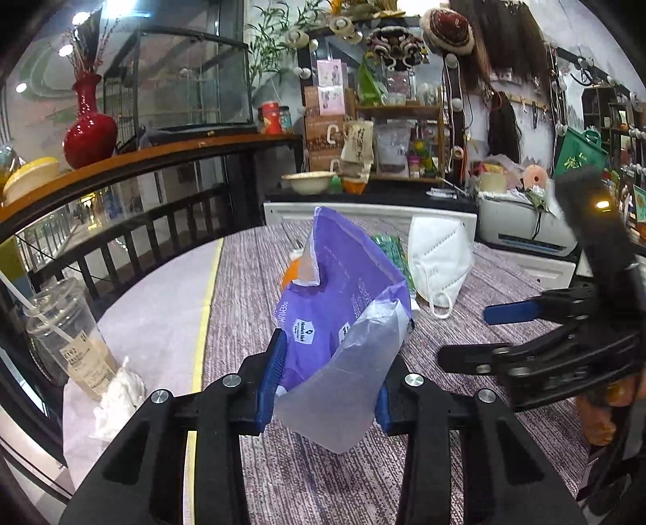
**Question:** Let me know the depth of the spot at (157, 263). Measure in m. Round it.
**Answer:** Maybe 1.10m.

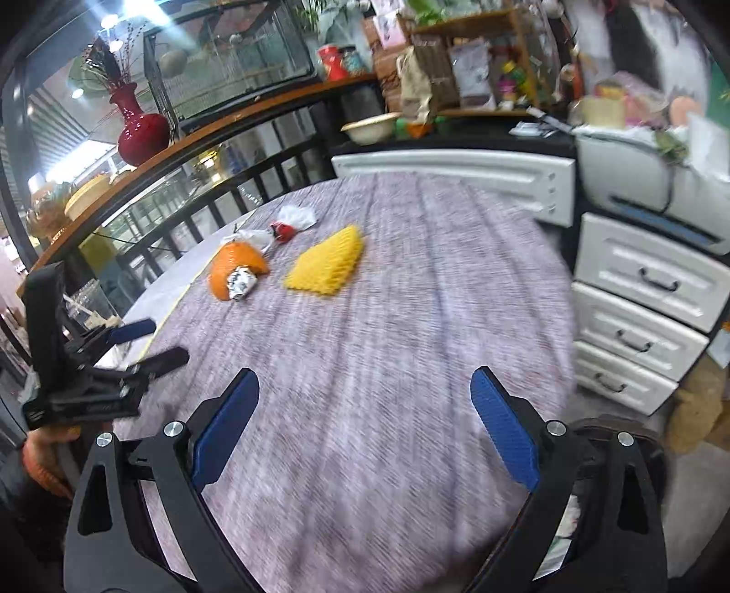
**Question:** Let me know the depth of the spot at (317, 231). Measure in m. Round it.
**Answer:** Maybe 0.42m.

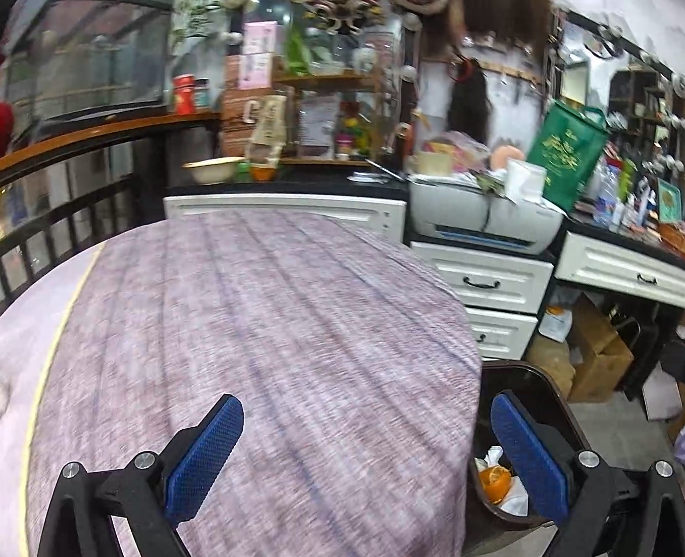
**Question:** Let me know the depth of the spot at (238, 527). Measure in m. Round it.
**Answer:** Maybe 0.13m.

